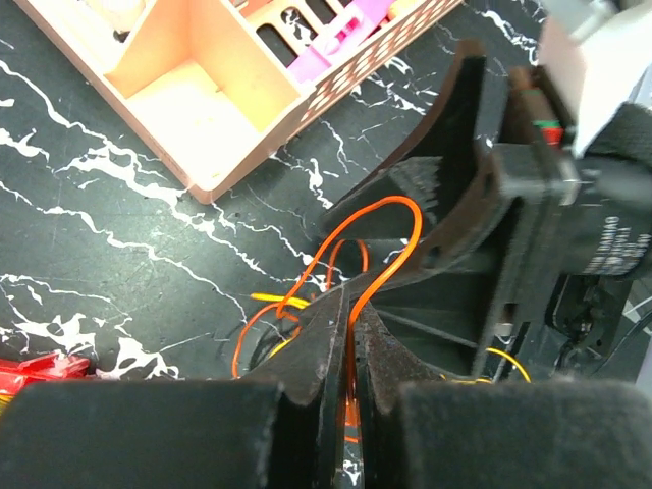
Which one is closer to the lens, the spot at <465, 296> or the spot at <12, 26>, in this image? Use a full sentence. Between the spot at <465, 296> and the spot at <12, 26>, the one more in the foreground is the spot at <465, 296>.
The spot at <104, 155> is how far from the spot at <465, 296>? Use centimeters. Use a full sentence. Going straight from the spot at <465, 296> to the spot at <104, 155> covers 23.1 cm.
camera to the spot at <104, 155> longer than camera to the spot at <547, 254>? yes
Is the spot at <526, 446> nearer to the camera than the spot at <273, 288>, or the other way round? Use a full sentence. The nearer to the camera, of the spot at <273, 288> and the spot at <526, 446>, is the spot at <526, 446>.
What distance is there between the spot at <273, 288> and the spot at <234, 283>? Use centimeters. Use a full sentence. The segment joining the spot at <273, 288> and the spot at <234, 283> has a length of 2.5 cm.
